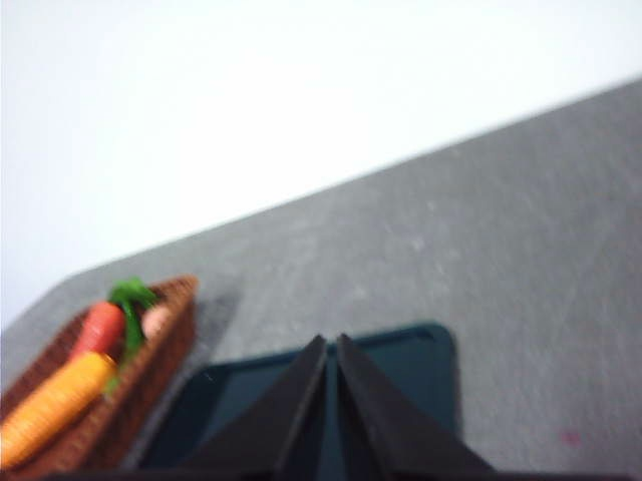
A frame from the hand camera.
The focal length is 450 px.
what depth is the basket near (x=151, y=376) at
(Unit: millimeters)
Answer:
440 millimeters
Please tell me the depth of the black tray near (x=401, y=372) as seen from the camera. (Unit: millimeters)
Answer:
350 millimeters
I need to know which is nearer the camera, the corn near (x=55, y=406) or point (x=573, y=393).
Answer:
Point (x=573, y=393)
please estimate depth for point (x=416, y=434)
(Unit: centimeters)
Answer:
7.3 centimeters
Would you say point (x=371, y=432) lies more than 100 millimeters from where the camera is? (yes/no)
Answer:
No
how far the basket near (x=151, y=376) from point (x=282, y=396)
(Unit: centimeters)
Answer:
40.3 centimeters
